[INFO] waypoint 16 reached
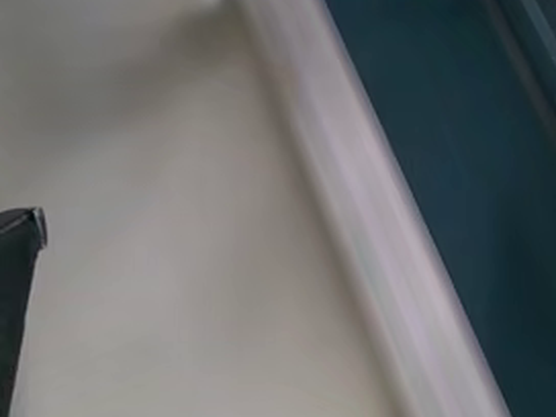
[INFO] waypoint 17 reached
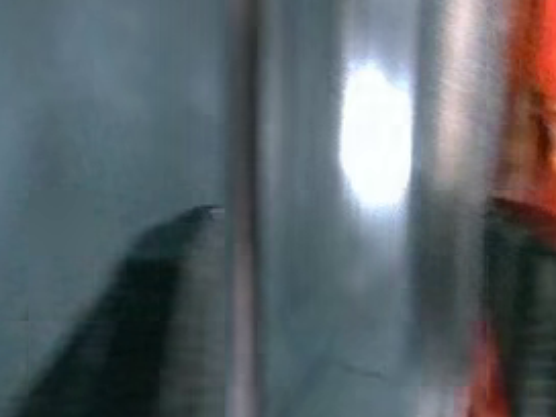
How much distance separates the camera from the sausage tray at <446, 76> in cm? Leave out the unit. 8.9
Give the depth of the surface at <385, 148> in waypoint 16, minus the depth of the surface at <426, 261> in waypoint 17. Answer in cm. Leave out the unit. 13.5
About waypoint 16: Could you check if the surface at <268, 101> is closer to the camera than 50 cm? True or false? true
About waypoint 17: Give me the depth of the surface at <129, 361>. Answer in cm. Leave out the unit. 7.1
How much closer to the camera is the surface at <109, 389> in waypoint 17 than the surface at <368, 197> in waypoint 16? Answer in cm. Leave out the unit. 16.4
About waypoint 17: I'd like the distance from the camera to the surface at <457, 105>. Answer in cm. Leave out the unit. 9.0
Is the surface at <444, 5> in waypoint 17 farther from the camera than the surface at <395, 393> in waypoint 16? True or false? false
